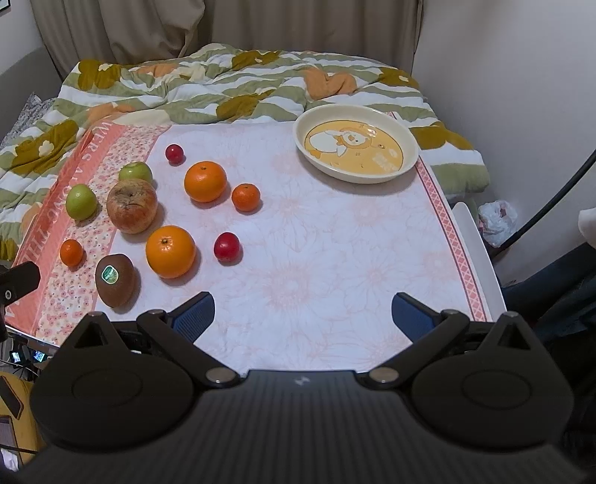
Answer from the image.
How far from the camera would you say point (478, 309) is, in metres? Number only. 0.267
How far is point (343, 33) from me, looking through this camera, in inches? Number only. 48.5
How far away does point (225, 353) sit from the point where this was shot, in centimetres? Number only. 24.8
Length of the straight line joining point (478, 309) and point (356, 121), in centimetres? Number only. 37.4
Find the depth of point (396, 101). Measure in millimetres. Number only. 895
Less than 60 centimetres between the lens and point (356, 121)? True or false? true
